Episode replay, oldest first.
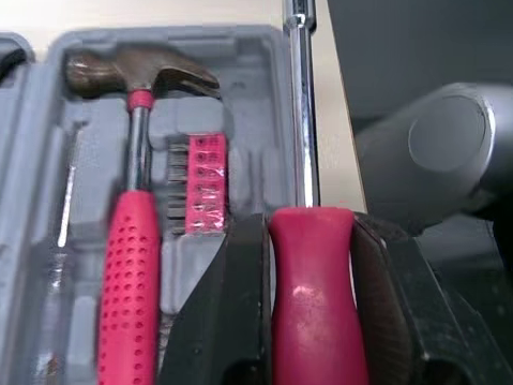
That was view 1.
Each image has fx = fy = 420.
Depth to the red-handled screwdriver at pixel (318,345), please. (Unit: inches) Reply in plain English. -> I'd say 2.9 in.
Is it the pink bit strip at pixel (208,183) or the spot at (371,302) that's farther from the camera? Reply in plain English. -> The pink bit strip at pixel (208,183) is the more distant one.
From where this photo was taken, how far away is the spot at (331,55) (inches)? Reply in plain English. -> About 9.0 in.
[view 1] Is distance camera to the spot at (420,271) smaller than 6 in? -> yes
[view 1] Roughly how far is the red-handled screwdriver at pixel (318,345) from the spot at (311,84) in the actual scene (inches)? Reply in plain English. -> Somewhere around 2.6 in.
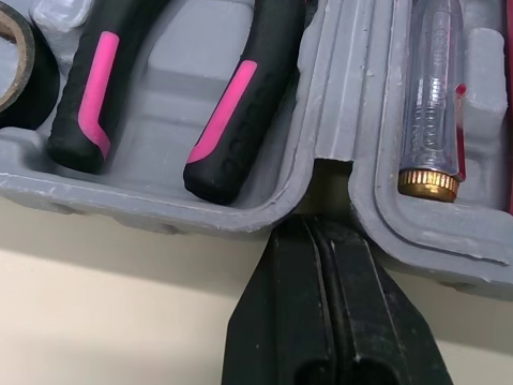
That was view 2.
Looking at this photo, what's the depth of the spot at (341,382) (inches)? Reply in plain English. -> The camera is 2.2 in from the spot at (341,382).
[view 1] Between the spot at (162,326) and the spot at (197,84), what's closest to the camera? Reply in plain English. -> I'd say the spot at (162,326).
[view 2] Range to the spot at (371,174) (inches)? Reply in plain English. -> The spot at (371,174) sits about 3.1 in away.
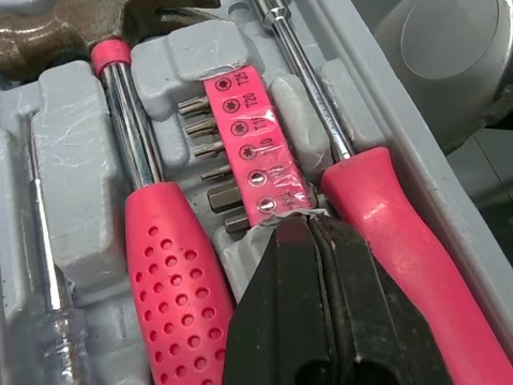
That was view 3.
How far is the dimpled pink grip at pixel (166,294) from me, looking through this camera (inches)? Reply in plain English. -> 3.5 in from the camera.
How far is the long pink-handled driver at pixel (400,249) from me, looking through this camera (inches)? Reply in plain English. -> Estimated at 3.3 in.
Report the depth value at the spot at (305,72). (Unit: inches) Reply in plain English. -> 4.4 in, roughly.
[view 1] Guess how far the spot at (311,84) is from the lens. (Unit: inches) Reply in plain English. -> About 4.4 in.
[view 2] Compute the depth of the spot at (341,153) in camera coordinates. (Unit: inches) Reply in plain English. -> I'd say 3.2 in.
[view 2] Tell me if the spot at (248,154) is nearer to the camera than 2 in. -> no
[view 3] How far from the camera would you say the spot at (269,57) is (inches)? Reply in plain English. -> About 4.9 in from the camera.
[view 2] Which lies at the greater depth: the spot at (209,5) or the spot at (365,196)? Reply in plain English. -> Farther: the spot at (209,5)
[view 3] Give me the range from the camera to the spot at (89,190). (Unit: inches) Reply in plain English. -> 4.0 in.
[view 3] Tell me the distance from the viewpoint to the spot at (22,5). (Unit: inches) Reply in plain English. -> Somewhere near 5.1 in.
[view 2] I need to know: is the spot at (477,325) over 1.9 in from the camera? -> yes
